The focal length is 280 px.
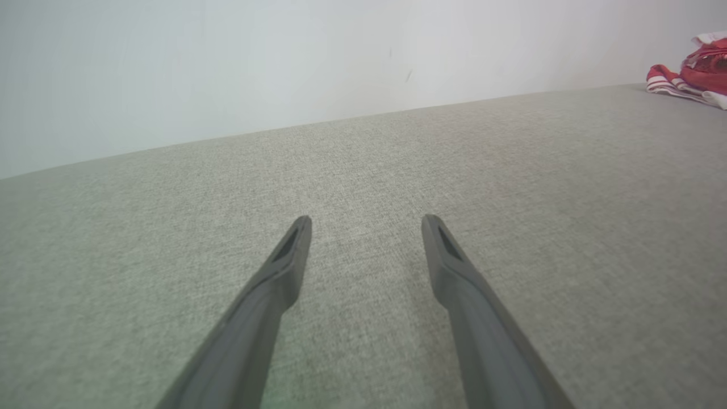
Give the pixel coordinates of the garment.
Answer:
[690,80]

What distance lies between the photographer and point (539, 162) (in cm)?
17.8

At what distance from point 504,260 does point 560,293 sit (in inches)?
0.92

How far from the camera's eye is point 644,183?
15.8 centimetres

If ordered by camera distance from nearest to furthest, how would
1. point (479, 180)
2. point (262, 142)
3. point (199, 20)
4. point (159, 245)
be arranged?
point (159, 245), point (479, 180), point (262, 142), point (199, 20)

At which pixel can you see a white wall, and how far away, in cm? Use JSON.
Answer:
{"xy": [228, 68], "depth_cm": 36.0}

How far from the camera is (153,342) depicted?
0.308 feet

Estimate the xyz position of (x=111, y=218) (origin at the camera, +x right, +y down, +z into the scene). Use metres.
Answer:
(-0.141, 0.002, 0.148)

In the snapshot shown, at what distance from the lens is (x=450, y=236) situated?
0.313 feet

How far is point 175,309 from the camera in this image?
0.338 ft

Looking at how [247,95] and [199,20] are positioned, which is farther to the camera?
[247,95]

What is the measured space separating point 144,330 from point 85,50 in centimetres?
39.7

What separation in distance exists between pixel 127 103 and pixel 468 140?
41.9 centimetres

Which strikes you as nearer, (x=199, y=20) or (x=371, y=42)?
(x=199, y=20)

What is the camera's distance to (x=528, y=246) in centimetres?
12.2

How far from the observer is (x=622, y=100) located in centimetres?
29.9

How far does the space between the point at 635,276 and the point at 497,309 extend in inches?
3.42

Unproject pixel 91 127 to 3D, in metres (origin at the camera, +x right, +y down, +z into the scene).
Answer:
(-0.358, -0.115, 0.344)

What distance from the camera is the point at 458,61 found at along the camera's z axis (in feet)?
1.495
